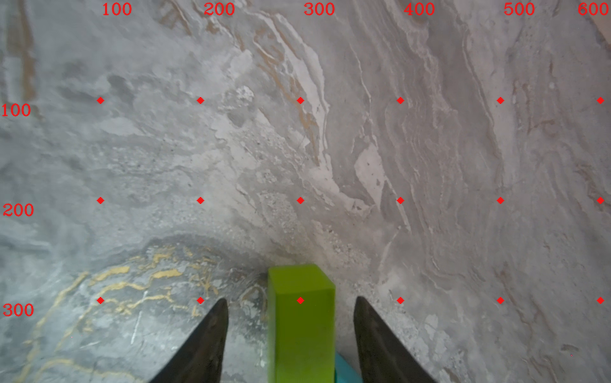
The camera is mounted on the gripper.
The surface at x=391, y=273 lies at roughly 141 mm from the camera.
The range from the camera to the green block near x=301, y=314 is 97 mm.
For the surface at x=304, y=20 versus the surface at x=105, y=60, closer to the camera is the surface at x=105, y=60.
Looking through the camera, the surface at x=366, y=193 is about 136 mm away.
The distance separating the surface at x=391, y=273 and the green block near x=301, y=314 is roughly 76 mm.
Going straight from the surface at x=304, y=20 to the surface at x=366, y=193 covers 103 mm.
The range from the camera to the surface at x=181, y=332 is 114 mm.
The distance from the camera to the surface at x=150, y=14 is 107 mm.
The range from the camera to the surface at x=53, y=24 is 98 mm.
